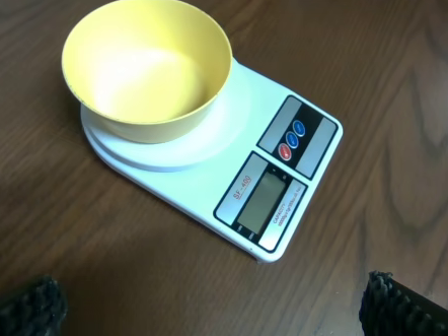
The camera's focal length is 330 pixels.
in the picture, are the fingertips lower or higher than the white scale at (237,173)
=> In the picture, the fingertips appear lower than the white scale at (237,173).
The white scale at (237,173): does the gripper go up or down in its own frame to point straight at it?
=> Shift down.
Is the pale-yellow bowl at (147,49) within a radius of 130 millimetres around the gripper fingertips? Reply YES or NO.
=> NO.
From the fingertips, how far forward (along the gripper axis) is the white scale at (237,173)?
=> The white scale at (237,173) is 17.1 centimetres ahead.
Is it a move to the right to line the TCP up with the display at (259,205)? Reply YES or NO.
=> YES.
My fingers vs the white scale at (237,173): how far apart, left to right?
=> My estimate is 1.7 centimetres to the right.
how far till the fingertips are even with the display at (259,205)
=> About 15.4 centimetres, forward only.
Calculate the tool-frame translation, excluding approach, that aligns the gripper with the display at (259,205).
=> You'd move 3.4 centimetres to the right and 6.0 centimetres down.
